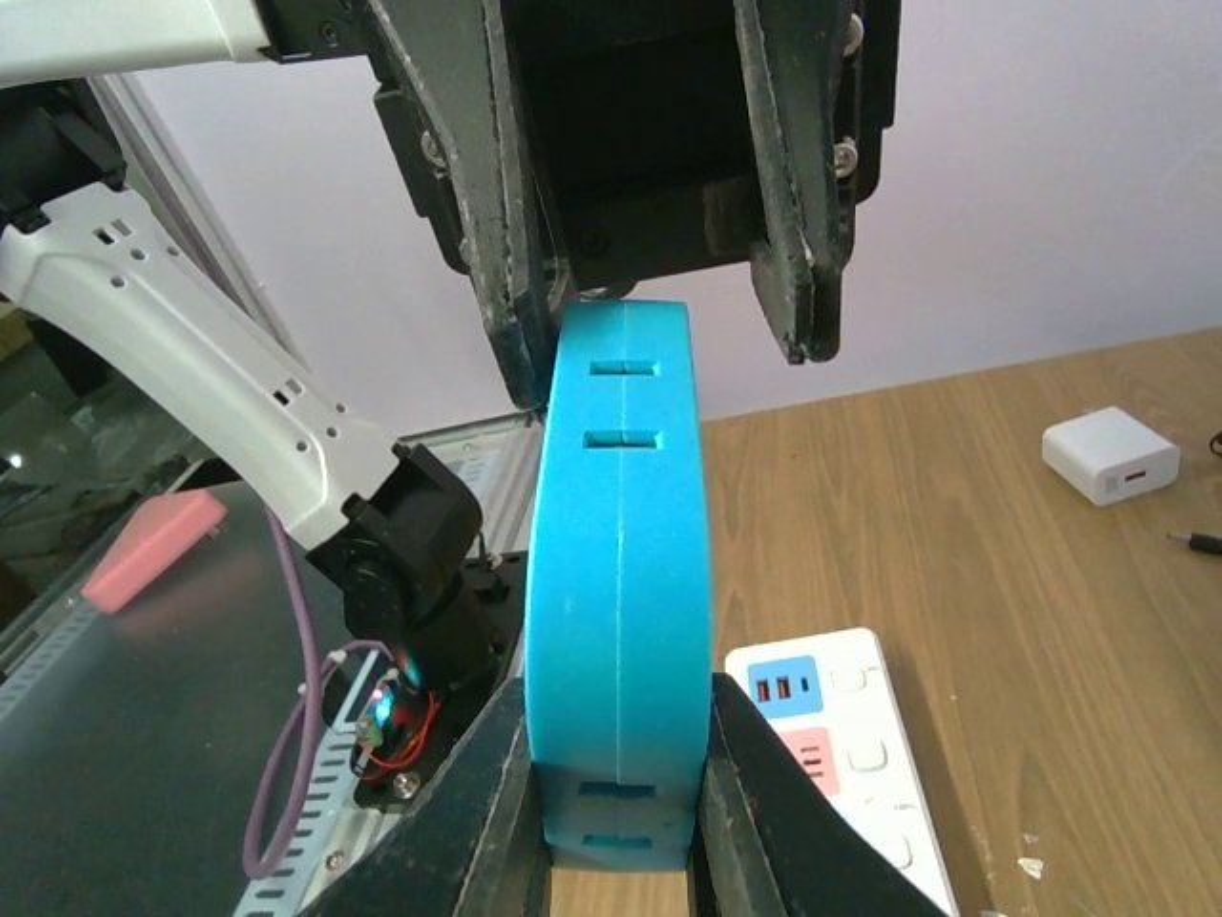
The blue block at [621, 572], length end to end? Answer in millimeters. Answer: 68 millimeters end to end.
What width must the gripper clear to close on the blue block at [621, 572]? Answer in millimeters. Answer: It's about 16 millimeters across.
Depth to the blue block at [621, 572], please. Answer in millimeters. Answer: Somewhere near 67 millimeters.
